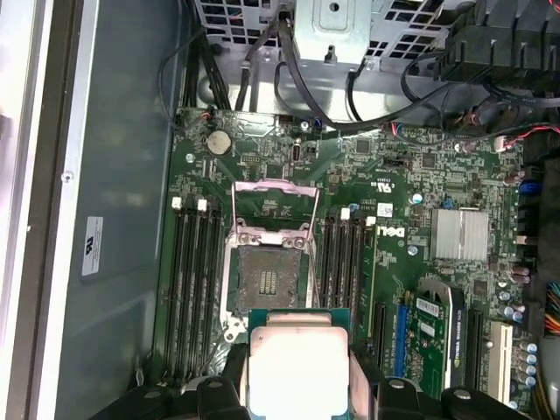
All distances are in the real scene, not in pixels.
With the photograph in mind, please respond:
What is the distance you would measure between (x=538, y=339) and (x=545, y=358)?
0.016 metres

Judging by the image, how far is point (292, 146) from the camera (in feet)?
0.972

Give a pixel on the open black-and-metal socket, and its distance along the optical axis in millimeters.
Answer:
(268, 280), 289 millimeters

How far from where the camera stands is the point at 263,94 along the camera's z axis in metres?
0.314

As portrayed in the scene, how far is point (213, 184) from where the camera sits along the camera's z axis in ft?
0.966

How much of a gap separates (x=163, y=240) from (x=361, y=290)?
17.1cm

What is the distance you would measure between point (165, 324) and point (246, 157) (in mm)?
154

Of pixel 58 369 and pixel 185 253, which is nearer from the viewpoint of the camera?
pixel 58 369

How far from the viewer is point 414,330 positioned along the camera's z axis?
0.870 feet

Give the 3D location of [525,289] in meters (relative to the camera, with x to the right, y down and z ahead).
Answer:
(0.209, 0.063, 0.291)

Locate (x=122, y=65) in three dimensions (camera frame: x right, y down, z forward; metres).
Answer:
(-0.084, -0.080, 0.183)

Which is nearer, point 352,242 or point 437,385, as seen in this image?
point 437,385

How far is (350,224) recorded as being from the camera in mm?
288

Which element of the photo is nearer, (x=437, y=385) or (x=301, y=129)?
(x=437, y=385)

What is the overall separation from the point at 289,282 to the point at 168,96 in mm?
180

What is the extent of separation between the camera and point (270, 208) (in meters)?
0.295

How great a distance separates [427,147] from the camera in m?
0.300

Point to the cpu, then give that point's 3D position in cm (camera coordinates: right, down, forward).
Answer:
[297,362], at (0.8, 6.4, 14.9)

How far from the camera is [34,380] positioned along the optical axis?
138 millimetres
